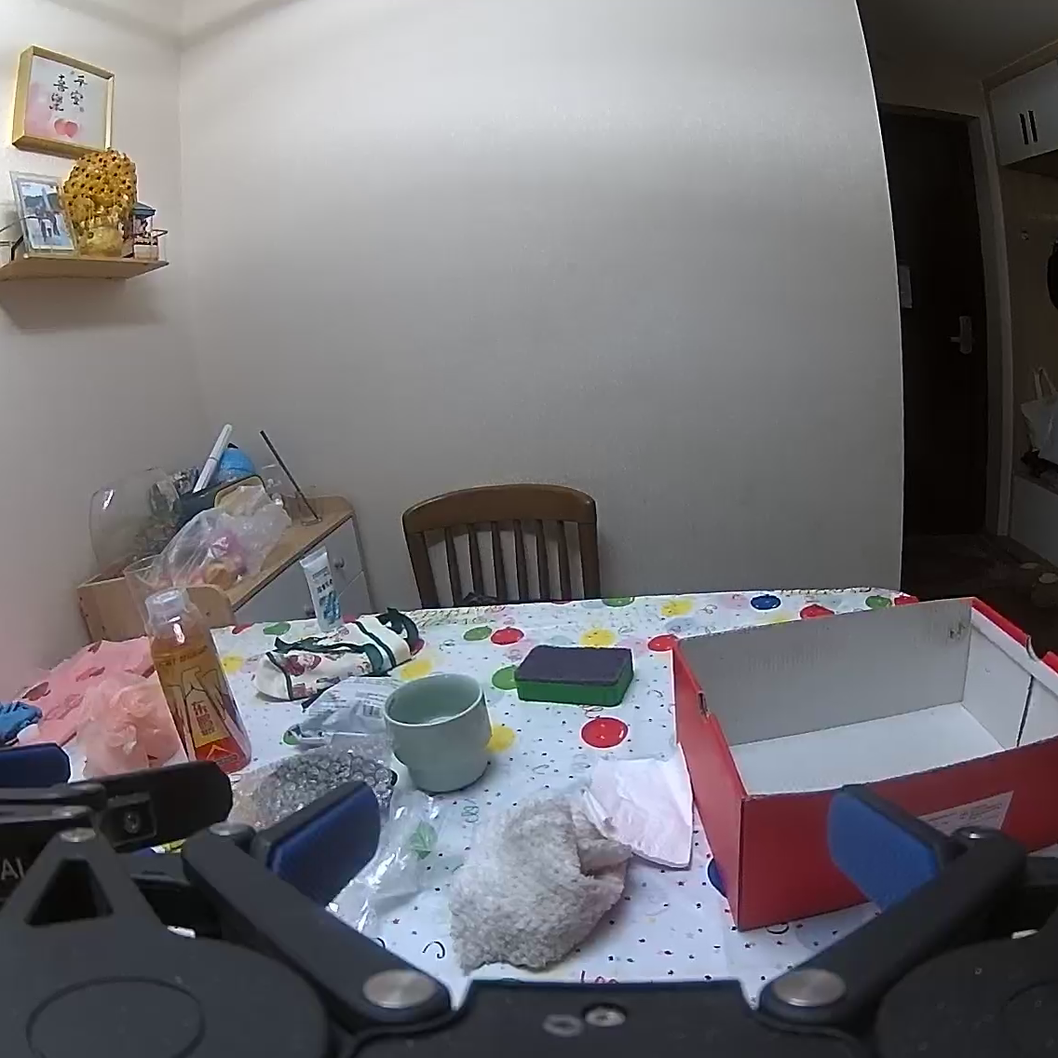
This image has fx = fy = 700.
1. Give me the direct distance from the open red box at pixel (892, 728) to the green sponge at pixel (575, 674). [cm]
29.2 cm
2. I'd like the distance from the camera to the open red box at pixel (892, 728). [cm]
54.9 cm
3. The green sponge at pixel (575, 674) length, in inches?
4.5 in
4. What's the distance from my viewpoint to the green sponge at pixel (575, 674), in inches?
25.5 in
